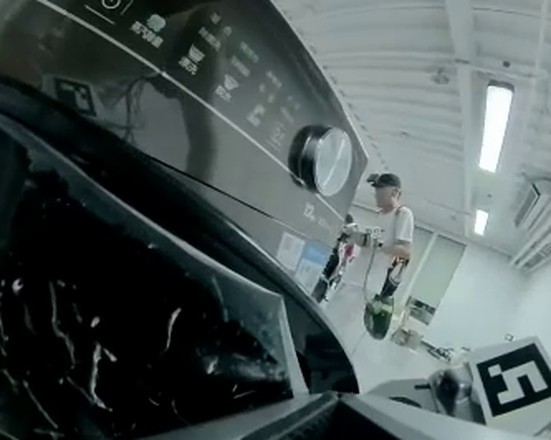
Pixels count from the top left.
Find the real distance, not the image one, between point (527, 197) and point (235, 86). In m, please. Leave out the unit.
3.644
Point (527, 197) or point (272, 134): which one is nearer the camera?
point (272, 134)
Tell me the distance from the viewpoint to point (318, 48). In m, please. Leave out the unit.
2.502
